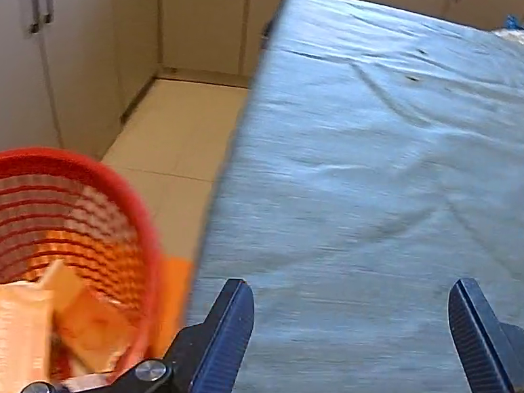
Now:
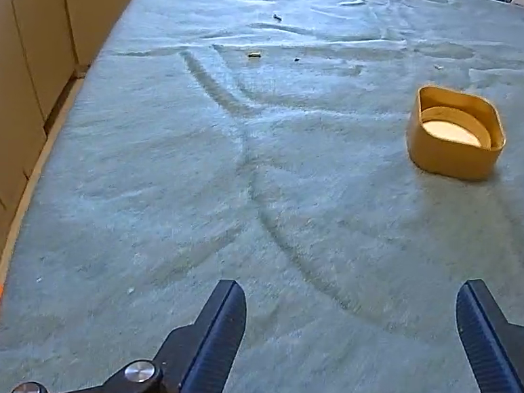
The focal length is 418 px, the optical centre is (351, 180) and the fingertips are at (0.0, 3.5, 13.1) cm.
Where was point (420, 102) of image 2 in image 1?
out of view
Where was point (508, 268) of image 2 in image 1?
out of view
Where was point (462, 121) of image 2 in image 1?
out of view
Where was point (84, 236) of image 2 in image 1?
[300, 191]
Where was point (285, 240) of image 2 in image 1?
[469, 223]
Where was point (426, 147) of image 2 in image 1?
out of view
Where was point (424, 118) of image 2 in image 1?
out of view
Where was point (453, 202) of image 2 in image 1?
out of view
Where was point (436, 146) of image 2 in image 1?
out of view
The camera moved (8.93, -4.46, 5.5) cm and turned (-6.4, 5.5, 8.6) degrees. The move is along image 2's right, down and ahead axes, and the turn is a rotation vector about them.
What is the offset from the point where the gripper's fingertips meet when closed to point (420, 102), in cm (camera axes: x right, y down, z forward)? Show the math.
Same point in image 1: out of view, so can't triangulate
Depth ≈ 29.9 cm
Right of the camera = (x - centre x) * depth / focal length = (420 - 351) * 29.9 / 418 = 4.9 cm
Down from the camera = (y - centre y) * depth / focal length = (102 - 180) * 29.9 / 418 = -5.6 cm
Offset = (right, down, depth) - fingertips = (4.9, -5.6, 29.9) - (0.0, 3.5, 13.1) = (4.9, -9.1, 16.8) cm
Between the fingers? no
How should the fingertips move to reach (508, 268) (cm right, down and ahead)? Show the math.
Same point in image 1: out of view, so can't triangulate
Depth ≈ 23.5 cm
Right of the camera ≈ 9.4 cm
Down from the camera ≈ 5.3 cm
Offset = (right, down, depth) - fingertips = (9.4, 5.3, 23.5) - (0.0, 3.5, 13.1) = (9.4, 1.8, 10.4) cm
Between the fingers? no
